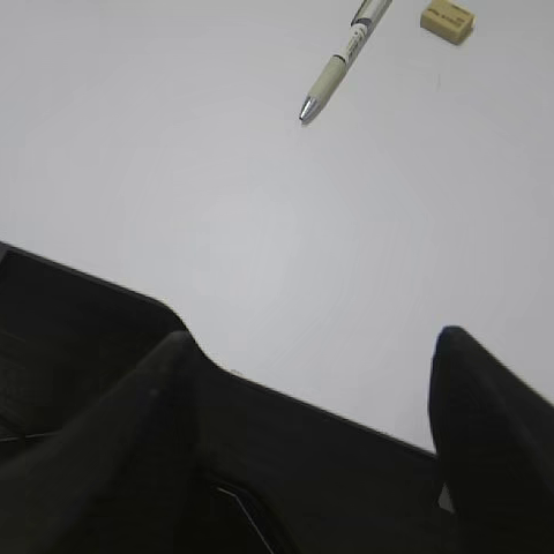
- How far ahead of the fingertips is the eraser near (x=448, y=19), measured along the gripper's pointing direction? Reply in plain English.
- The eraser near (x=448, y=19): 32.3 cm.
- How far into the scene is the white pen near (x=344, y=60), counting from the camera? Reply in plain English.
- About 38.7 cm from the camera.
- Do the fingers need to come up or go down in the wrist cam's view to aim at the white pen near (x=344, y=60)? Reply in plain English.
- Looks like up.
- what's the in-plane offset to the eraser near (x=448, y=19) from the tool tip's line
Reply in plain English.
- Shift it 9.7 cm to the right and 5.9 cm up.
- Looking at this frame, should the TCP go left to align with the white pen near (x=344, y=60)? Yes or no?
- No.
